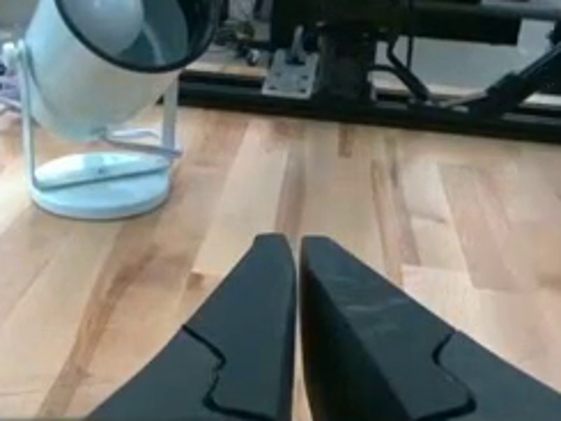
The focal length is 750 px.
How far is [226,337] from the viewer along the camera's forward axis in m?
0.074

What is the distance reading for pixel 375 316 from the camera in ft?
0.264

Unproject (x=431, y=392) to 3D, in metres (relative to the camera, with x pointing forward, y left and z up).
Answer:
(0.065, -0.012, -0.015)

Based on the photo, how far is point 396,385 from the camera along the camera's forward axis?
0.219 feet

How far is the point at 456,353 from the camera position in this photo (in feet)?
0.238

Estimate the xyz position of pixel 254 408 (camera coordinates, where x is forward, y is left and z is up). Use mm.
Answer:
(61, 2, -15)

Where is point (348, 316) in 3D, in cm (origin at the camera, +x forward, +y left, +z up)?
(8.1, -0.7, -1.1)

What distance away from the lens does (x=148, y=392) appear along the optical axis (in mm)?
63

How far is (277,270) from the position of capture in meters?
0.092

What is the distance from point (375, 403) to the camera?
0.071 m

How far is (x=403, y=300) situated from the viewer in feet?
0.279

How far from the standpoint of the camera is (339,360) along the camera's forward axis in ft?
0.270
